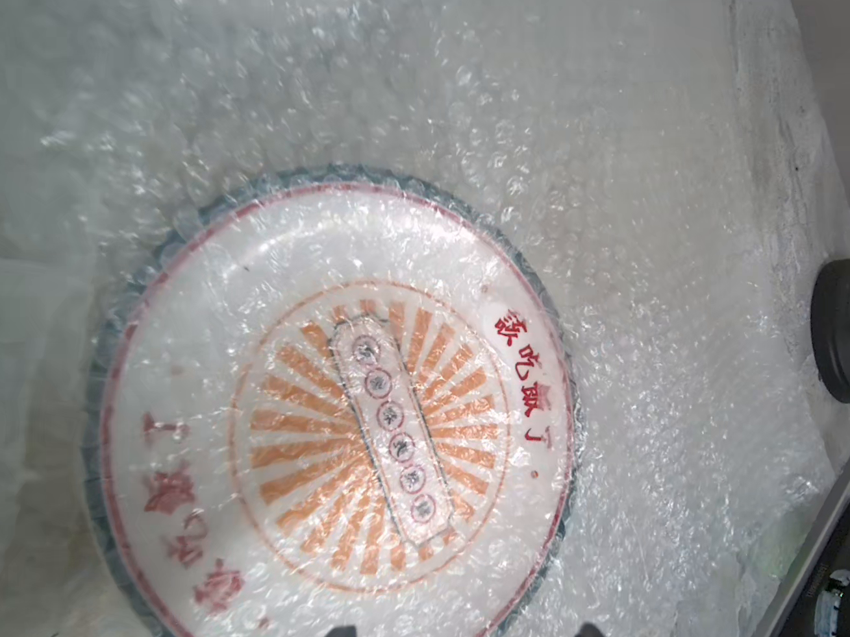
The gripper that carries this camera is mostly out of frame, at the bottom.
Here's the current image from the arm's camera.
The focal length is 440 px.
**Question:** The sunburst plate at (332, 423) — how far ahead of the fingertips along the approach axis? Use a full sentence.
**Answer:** The gripper's remaining advance to be level with the sunburst plate at (332, 423) is 7.0 cm.

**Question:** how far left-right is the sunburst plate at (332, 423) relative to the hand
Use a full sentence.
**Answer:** To line the gripper up with the sunburst plate at (332, 423), it needs to move 5.1 cm to the left.

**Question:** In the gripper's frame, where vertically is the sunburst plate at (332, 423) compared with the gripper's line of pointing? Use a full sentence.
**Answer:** Seen from the wrist camera, the sunburst plate at (332, 423) sits off the gripper axis vertically, at 0.4 cm up.

